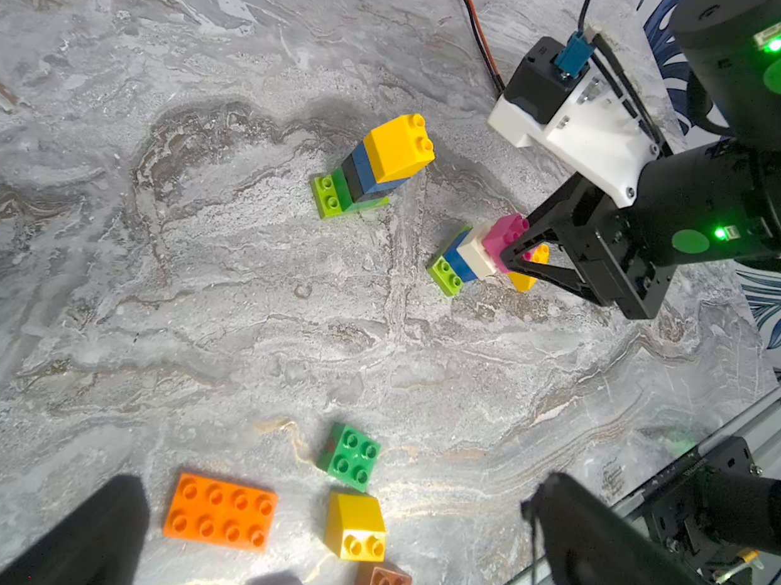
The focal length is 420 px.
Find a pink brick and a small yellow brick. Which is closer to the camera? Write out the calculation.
Pink brick: pixel (510, 226), depth ≈ 33.4 cm
Small yellow brick: pixel (397, 143), depth ≈ 27.8 cm
Comparison: 27.8 < 33.4
Closer: small yellow brick
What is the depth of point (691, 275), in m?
0.543
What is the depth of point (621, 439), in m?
0.423
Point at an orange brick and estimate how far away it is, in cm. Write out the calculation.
Pixel: (221, 514)
Opposite edges: (171, 503), (271, 526)
Span in pixels = √((271 - 171)² + (526 - 503)²) = 103 px
True span ≈ 6.1 cm
Distance from the camera = focal length · true span / span in pixels = 420 · 6.1 / 103 = 24.9 cm
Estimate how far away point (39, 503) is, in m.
0.231
